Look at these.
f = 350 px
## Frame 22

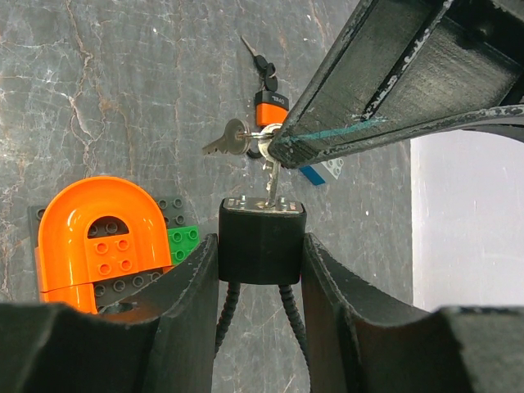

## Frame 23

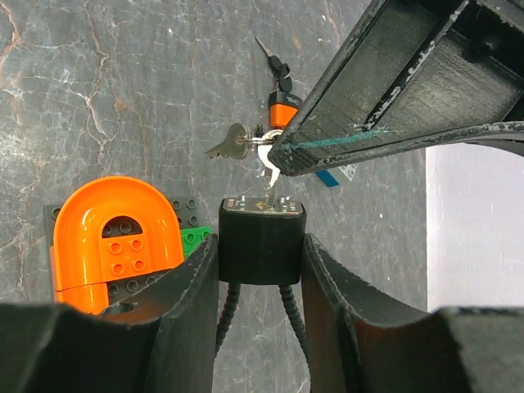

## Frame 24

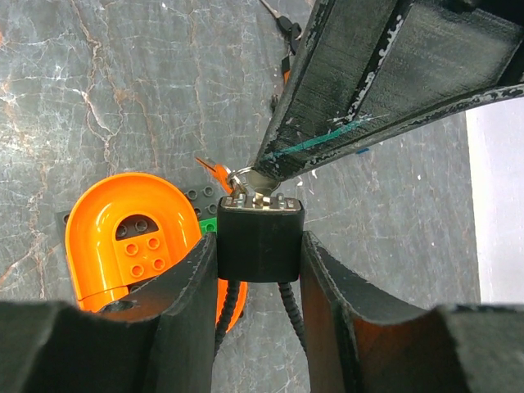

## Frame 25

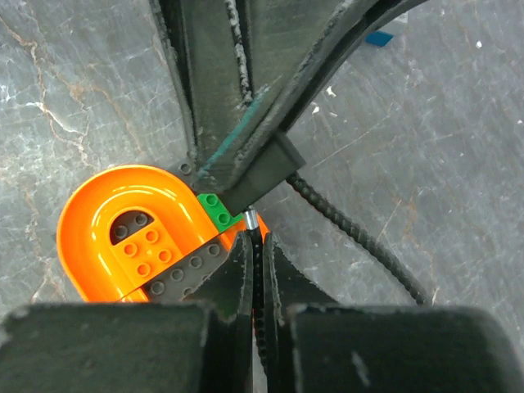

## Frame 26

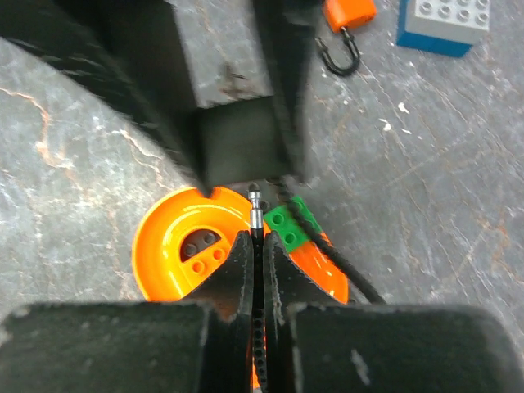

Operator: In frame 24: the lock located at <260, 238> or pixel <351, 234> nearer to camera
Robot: The lock located at <260, 238>.
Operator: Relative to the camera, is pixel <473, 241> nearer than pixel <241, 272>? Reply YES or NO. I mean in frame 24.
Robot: NO.
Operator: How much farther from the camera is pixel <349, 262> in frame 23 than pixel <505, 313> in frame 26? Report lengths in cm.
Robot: 21.4 cm.
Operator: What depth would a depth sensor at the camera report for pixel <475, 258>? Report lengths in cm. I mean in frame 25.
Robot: 34.5 cm.
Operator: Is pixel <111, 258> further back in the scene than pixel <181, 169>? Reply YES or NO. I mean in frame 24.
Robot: NO.
